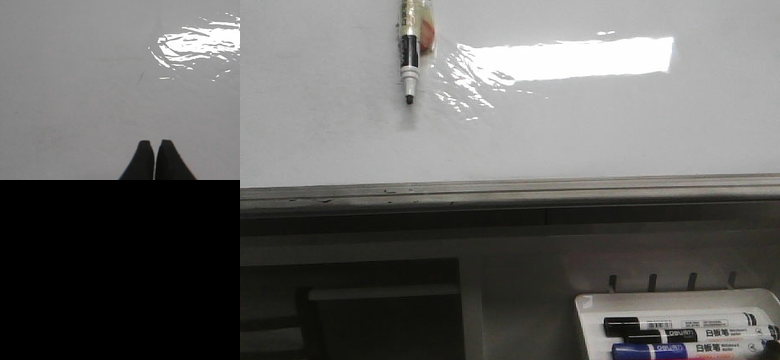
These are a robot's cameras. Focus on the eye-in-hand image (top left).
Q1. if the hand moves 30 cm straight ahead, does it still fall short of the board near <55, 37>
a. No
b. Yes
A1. a

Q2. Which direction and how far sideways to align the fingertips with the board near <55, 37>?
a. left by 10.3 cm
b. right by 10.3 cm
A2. a

